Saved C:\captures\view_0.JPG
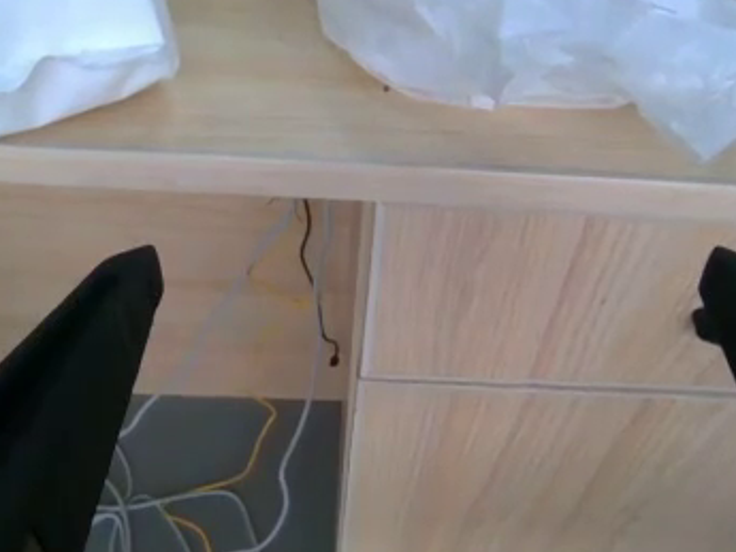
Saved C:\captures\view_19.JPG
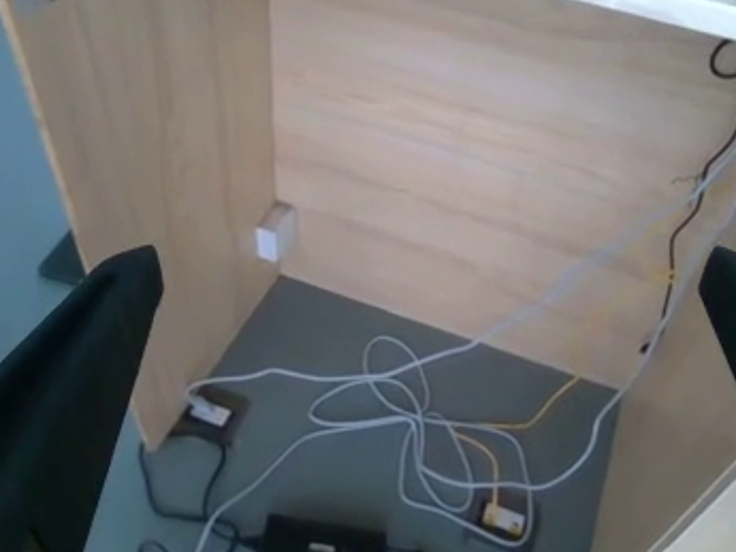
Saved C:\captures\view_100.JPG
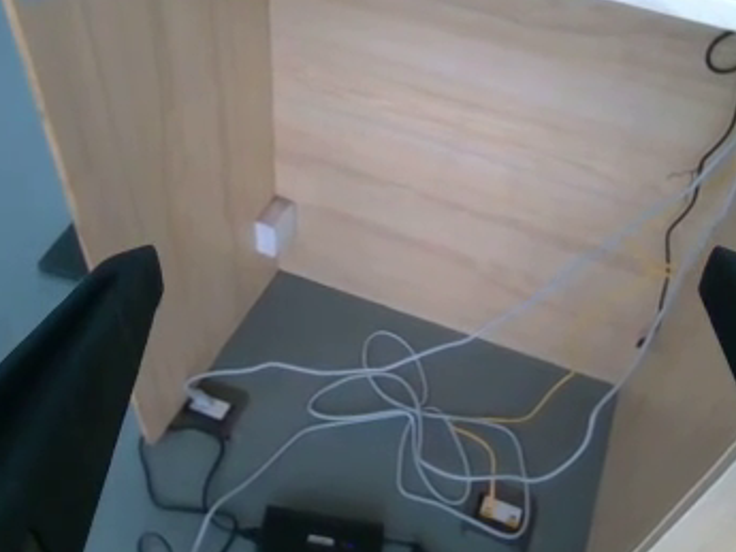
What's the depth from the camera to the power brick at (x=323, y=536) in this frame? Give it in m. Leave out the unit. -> 1.139
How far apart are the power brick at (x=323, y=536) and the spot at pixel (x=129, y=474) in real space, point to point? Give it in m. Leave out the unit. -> 0.374
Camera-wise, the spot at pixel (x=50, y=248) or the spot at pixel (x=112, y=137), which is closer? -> spot at pixel (x=112, y=137)
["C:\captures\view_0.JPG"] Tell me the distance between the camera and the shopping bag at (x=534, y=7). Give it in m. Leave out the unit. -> 0.230
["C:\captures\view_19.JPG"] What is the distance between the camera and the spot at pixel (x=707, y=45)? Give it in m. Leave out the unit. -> 0.876
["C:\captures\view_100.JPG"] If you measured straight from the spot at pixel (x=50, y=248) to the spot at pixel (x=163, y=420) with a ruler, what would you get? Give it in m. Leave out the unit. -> 0.559
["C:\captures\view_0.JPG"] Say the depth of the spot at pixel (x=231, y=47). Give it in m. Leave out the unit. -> 0.334
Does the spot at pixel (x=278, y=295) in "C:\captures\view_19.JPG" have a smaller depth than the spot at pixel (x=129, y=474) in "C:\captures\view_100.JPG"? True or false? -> false
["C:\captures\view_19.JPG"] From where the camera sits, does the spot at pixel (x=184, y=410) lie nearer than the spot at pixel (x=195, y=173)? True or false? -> false
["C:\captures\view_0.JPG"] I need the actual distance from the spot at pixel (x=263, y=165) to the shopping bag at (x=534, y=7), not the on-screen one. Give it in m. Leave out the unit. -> 0.116
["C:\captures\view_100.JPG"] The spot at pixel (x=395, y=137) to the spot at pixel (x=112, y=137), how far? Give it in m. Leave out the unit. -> 0.479
